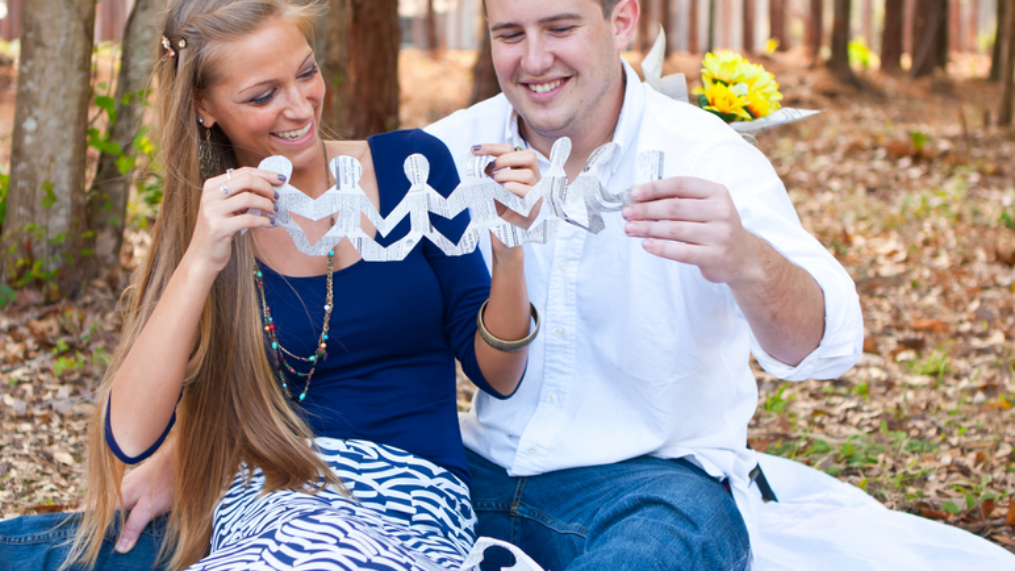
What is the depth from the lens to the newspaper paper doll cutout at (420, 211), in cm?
212.5
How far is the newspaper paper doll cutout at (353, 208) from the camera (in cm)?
205.3
